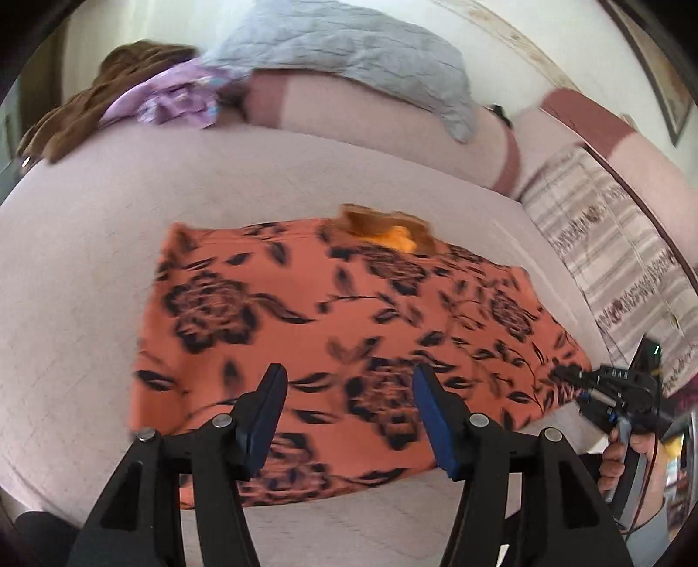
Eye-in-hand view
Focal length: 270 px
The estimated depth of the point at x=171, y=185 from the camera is twenty-nine centimetres.
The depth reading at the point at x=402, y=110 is fifty centimetres.
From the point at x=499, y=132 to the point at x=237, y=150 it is seventy centimetres.
